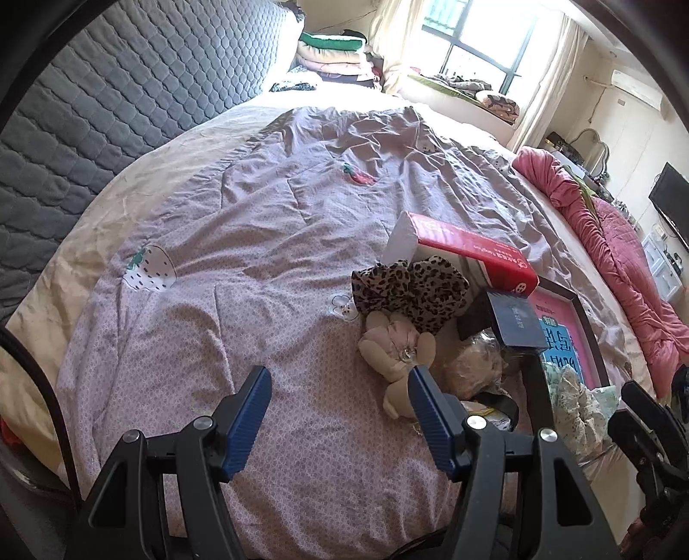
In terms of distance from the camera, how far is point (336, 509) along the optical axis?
15.1cm

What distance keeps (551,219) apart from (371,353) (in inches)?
36.84

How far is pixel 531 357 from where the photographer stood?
231 mm

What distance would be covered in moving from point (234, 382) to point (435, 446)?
162 mm

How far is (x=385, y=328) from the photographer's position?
23.0cm

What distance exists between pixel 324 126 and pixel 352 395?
0.577 meters

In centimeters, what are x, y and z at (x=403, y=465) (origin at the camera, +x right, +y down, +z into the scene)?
(4.9, 13.2, 17.9)

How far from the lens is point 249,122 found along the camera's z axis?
0.519 metres

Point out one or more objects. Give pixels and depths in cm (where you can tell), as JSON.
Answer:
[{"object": "grey quilted headboard", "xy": [108, 108]}, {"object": "white floral scrunchie", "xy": [569, 401]}, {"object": "red tissue box", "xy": [470, 254], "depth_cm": 23.9}, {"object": "leopard-print scrunchie", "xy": [414, 289], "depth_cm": 23.2}, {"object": "pink book", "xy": [560, 332], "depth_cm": 32.5}, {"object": "dark blue box", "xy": [515, 321], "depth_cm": 22.9}]

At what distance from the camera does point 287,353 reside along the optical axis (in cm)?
20.9

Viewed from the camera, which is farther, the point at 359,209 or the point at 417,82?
the point at 417,82

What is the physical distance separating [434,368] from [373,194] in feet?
0.994

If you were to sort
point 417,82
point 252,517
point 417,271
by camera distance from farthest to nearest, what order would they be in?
point 417,82 > point 417,271 > point 252,517

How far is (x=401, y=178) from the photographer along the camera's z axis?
47.5 cm

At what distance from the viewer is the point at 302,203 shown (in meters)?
0.347

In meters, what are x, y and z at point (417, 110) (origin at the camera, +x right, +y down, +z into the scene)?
(0.228, -0.578, 0.626)

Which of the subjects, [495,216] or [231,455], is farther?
[495,216]

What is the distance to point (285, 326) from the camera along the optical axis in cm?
22.5
